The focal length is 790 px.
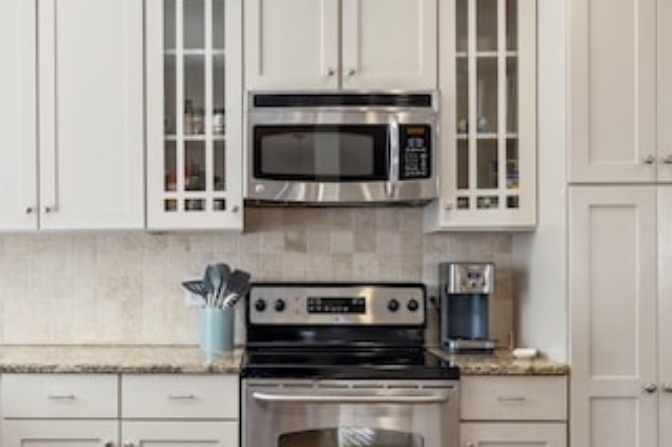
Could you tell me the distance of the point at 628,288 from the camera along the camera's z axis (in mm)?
2829

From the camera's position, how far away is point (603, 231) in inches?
112

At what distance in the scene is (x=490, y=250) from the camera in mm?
3406

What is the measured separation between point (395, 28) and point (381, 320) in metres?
1.14

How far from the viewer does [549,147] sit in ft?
9.81

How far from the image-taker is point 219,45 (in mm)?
3035

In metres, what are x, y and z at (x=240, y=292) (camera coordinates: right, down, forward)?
(-0.37, 0.27, 3.04)

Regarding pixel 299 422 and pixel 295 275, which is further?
pixel 295 275

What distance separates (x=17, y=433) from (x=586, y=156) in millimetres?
2179

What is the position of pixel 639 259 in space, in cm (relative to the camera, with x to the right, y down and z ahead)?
(102, 13, 284)

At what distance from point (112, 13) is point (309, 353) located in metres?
1.50

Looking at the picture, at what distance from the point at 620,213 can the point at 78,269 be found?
2088 millimetres

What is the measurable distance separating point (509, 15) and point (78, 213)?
1.79m

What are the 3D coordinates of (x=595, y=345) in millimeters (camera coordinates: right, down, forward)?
(877, 422, 2814)

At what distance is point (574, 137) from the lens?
113 inches

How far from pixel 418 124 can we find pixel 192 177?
0.87 m

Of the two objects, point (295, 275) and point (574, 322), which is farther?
point (295, 275)

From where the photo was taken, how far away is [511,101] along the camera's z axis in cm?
311

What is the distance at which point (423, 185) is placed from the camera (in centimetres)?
302

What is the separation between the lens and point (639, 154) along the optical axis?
287 cm

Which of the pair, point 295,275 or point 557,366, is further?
point 295,275
